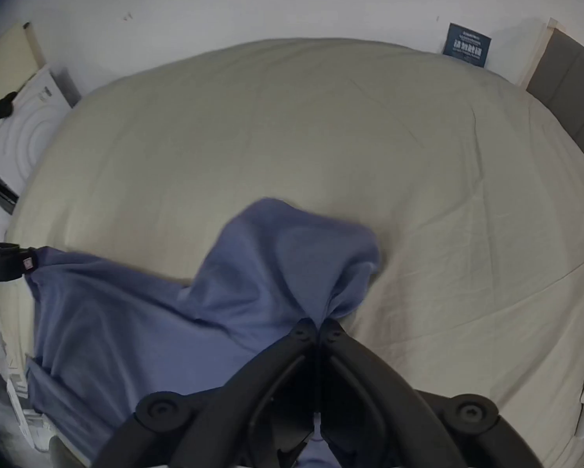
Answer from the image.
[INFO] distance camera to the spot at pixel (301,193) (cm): 24.9
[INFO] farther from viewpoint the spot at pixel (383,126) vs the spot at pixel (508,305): spot at pixel (383,126)
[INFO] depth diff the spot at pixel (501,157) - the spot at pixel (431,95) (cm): -8.4
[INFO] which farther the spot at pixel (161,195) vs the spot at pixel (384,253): spot at pixel (161,195)
